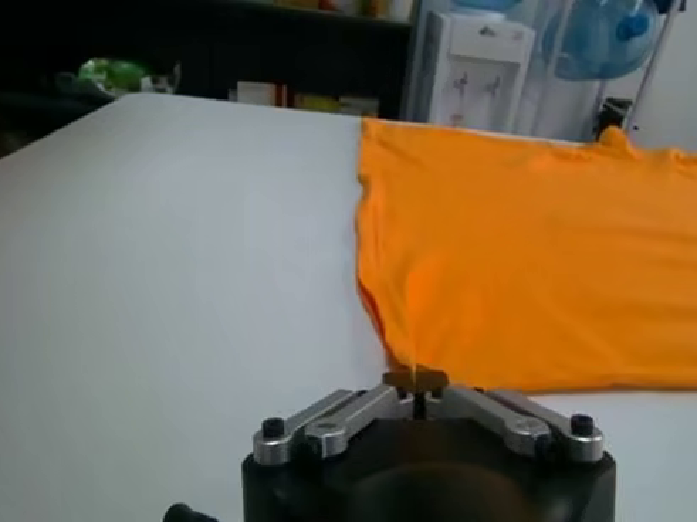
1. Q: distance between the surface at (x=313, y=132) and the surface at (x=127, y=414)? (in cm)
roughly 41.1 cm
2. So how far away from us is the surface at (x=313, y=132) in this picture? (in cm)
roughly 54.9 cm
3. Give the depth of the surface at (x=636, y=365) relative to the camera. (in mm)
roughly 245 mm
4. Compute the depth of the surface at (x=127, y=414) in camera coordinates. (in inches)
roughly 8.0 in
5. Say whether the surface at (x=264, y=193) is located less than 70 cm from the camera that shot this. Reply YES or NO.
YES
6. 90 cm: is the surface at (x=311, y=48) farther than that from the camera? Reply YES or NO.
YES
